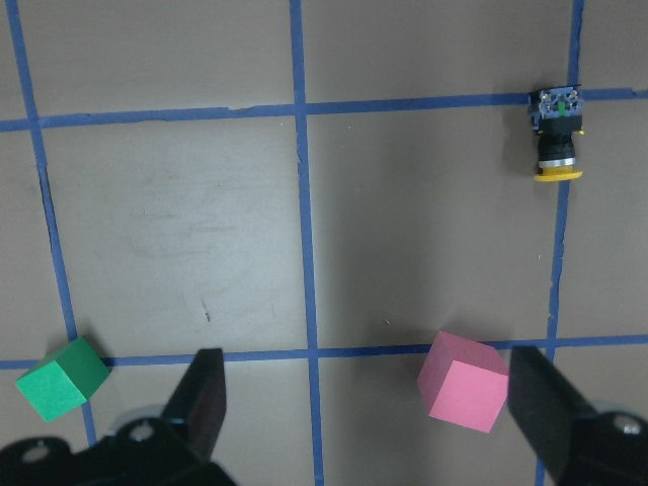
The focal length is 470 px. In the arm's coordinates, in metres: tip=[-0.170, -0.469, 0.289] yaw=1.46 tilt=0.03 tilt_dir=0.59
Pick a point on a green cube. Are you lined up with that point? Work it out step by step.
Green cube: at (64, 380)
Where the gripper would land: (346, 214)
Error right in the image ≈ -0.254 m
Error up in the image ≈ -0.137 m
Image right, in the arm's axes = (cos(yaw), sin(yaw)) = (cos(1.46), sin(1.46)) = (0.111, 0.994)
Image up, in the arm's axes = (-sin(yaw), cos(yaw)) = (-0.994, 0.111)
Move = error right · image right + error up · image up = -0.254 · (0.111, 0.994) + (-0.137) · (-0.994, 0.111) = (0.108, -0.268) m
Goal = tip + move = (-0.170, -0.469) + (0.108, -0.268) = (-0.062, -0.737) m
Distance to move = √(0.108² + (-0.268)²) = 0.289 m
Lined up (within 0.02 m)? 0.289 ≥ 0.02, so no
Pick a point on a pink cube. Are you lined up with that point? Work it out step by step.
Pink cube: at (464, 374)
Where the gripper would land: (346, 214)
Error right in the image ≈ 0.099 m
Error up in the image ≈ -0.132 m
Image right, in the arm's axes = (cos(yaw), sin(yaw)) = (cos(1.46), sin(1.46)) = (0.111, 0.994)
Image up, in the arm's axes = (-sin(yaw), cos(yaw)) = (-0.994, 0.111)
Move = error right · image right + error up · image up = 0.099 · (0.111, 0.994) + (-0.132) · (-0.994, 0.111) = (0.142, 0.084) m
Goal = tip + move = (-0.170, -0.469) + (0.142, 0.084) = (-0.028, -0.385) m
Distance to move = √(0.142² + 0.084²) = 0.165 m
Lined up (within 0.02 m)? 0.165 ≥ 0.02, so no
